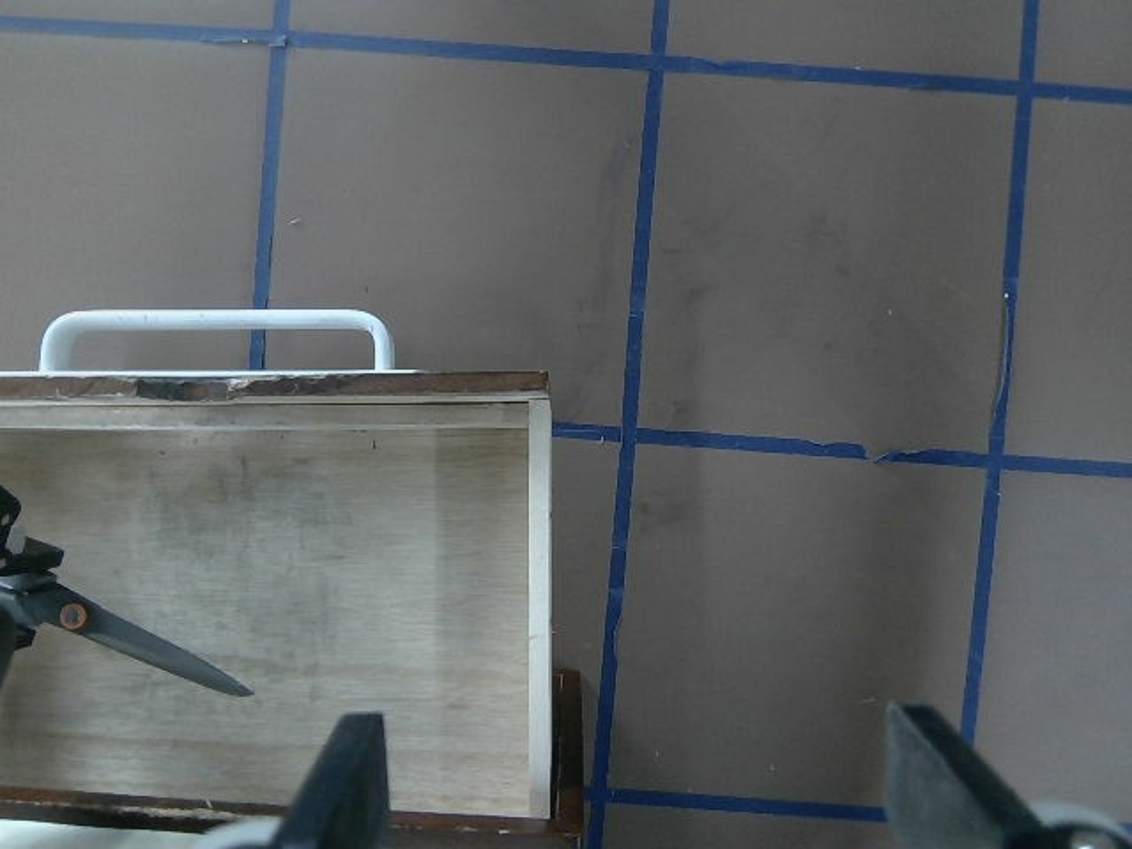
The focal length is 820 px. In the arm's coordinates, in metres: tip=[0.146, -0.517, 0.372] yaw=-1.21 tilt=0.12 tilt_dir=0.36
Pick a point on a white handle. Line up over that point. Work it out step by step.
White handle: at (73, 326)
Going straight down, the gripper lands at: (594, 528)
Error right in the picture ≈ -0.246 m
Error up in the picture ≈ 0.114 m
Picture right, in the arm's axes = (cos(yaw), sin(yaw)) = (cos(-1.21), sin(-1.21)) = (0.353, -0.936)
Picture up, in the arm's axes = (-sin(yaw), cos(yaw)) = (0.936, 0.353)
Move = error right × picture right + error up × picture up = -0.246 × (0.353, -0.936) + 0.114 × (0.936, 0.353) = (0.020, 0.270) m
Goal = tip + move = (0.146, -0.517) + (0.020, 0.270) = (0.166, -0.247) m
Distance to move = √(0.020² + 0.270²) = 0.271 m
Already lined up (within 0.02 m)? 0.271 ≥ 0.02, so no
